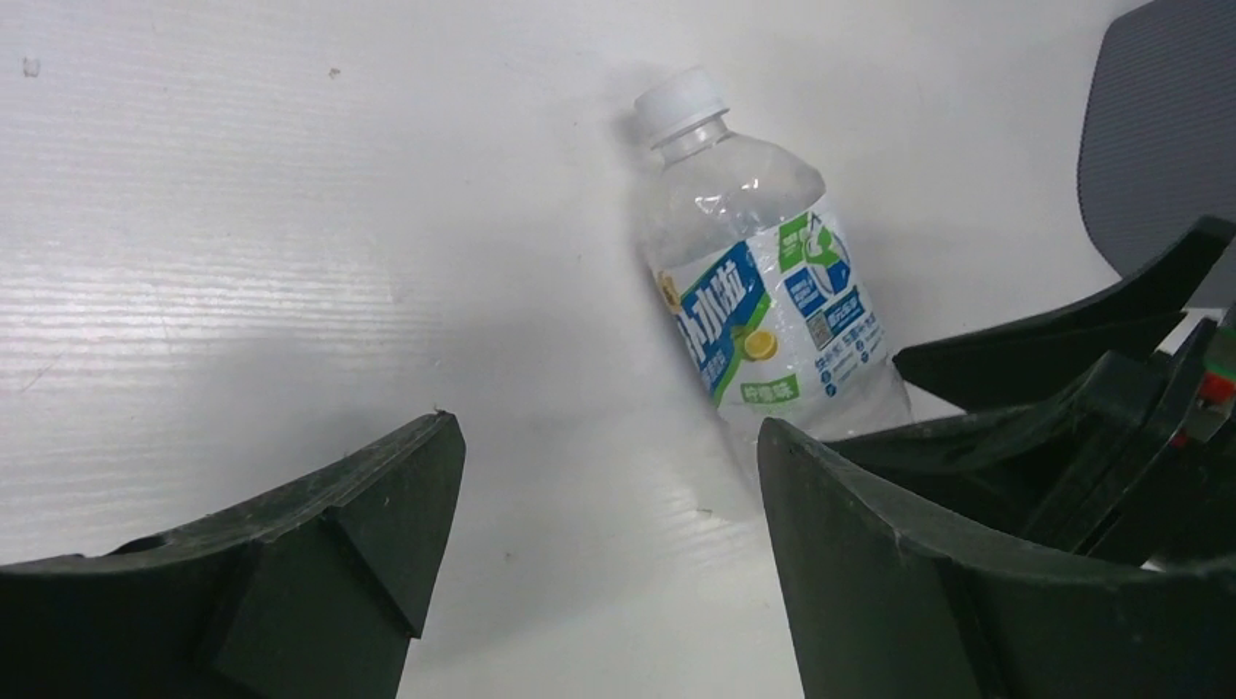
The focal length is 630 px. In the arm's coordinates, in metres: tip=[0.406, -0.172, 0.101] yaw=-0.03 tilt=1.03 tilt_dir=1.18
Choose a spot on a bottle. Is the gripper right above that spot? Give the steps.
Bottle: at (748, 261)
Going straight down, the gripper lands at: (486, 410)
Error right in the image ≈ 0.073 m
Error up in the image ≈ 0.052 m
Image right, in the arm's axes = (cos(yaw), sin(yaw)) = (cos(-0.03), sin(-0.03)) = (1.000, -0.030)
Image up, in the arm's axes = (-sin(yaw), cos(yaw)) = (0.030, 1.000)
Move = error right · image right + error up · image up = 0.073 · (1.000, -0.030) + 0.052 · (0.030, 1.000) = (0.075, 0.050) m
New position = tip + move = (0.406, -0.172) + (0.075, 0.050) = (0.481, -0.122) m
Distance to move = √(0.075² + 0.050²) = 0.090 m
Lined up (within 0.02 m)? 0.090 ≥ 0.02, so no
